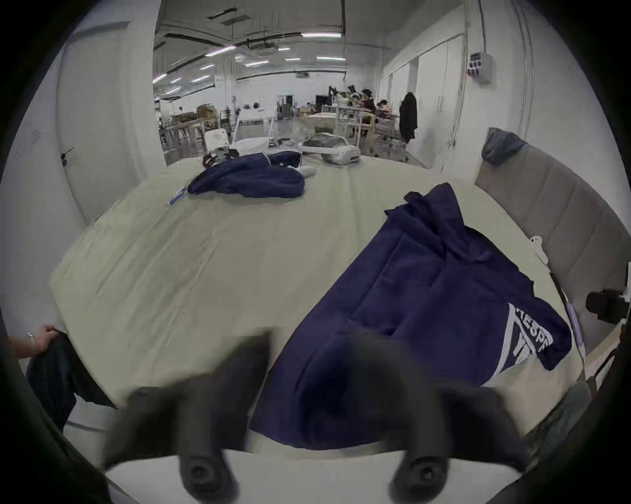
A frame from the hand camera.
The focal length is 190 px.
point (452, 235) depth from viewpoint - 326 millimetres
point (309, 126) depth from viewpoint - 3992 millimetres
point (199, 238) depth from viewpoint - 345 millimetres
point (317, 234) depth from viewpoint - 363 millimetres
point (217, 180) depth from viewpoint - 485 millimetres
